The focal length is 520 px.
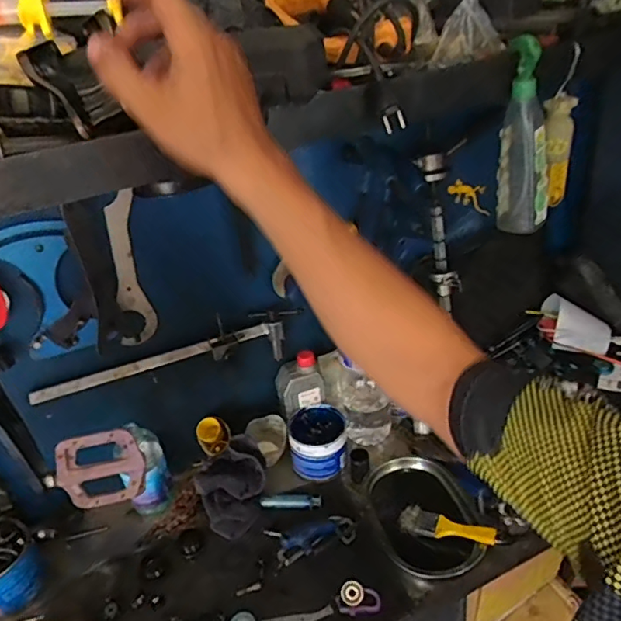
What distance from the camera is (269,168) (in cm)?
36.2

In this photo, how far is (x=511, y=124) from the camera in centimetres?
65.0

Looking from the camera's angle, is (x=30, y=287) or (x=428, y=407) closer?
(x=428, y=407)

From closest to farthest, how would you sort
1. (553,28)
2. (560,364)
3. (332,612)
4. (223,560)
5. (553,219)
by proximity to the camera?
1. (553,28)
2. (332,612)
3. (223,560)
4. (560,364)
5. (553,219)

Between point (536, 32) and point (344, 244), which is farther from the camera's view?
point (536, 32)

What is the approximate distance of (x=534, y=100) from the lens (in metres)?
0.635

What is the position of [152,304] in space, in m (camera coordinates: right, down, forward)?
(-0.244, -0.009, 0.797)

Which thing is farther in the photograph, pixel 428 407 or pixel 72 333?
pixel 72 333

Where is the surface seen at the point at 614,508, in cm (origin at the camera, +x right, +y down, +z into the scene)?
(15.5, 10.0, 26.3)

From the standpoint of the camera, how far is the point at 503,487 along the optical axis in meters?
0.339

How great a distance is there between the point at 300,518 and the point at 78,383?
0.400 metres

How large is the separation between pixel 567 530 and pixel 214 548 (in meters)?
0.630

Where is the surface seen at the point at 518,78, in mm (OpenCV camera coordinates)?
(247, -274, 611)

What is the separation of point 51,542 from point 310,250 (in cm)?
71.9

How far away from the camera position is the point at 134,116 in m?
0.346

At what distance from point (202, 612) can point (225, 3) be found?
0.775m

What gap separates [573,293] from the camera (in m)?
1.052

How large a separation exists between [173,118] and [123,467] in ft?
1.464

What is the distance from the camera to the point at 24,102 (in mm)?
516

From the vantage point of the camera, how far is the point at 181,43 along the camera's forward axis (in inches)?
13.15

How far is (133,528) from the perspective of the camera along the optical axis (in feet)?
2.840

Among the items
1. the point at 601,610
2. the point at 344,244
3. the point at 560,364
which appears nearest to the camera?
the point at 601,610

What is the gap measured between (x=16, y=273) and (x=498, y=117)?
685 millimetres
